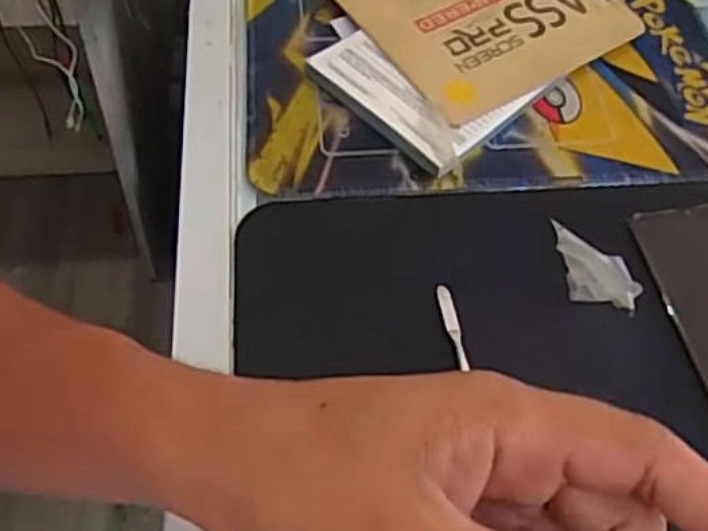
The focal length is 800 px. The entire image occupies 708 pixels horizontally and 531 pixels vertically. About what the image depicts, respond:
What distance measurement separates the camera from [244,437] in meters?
0.237

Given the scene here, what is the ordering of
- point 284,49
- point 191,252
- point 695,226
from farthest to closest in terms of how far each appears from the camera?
point 191,252 → point 284,49 → point 695,226

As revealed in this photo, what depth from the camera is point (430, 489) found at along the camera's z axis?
220 mm

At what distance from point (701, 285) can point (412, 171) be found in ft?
0.517

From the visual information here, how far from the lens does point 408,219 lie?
41.8 centimetres

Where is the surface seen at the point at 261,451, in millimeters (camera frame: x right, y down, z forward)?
(-25, 49, 233)

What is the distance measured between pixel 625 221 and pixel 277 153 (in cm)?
18.8

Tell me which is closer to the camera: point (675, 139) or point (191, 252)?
point (675, 139)

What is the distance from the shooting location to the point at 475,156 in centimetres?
43.5

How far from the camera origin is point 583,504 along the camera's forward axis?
239 millimetres

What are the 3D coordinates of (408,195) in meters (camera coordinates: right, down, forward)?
(0.029, -0.038, 0.425)

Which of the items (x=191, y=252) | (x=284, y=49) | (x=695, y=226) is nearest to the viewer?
(x=695, y=226)

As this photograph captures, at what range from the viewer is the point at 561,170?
0.438 meters

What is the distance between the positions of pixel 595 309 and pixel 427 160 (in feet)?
0.370

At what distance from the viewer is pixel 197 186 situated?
543 mm

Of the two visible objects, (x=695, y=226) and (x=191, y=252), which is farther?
(x=191, y=252)

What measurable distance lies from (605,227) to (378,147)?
127mm

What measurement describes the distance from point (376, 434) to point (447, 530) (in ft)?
0.098

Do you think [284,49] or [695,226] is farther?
[284,49]

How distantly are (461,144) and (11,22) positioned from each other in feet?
2.713

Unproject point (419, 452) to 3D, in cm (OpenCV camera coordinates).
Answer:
(1.8, 4.8, 22.5)

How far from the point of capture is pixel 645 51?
18.97 inches

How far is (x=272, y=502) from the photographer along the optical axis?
0.229 meters
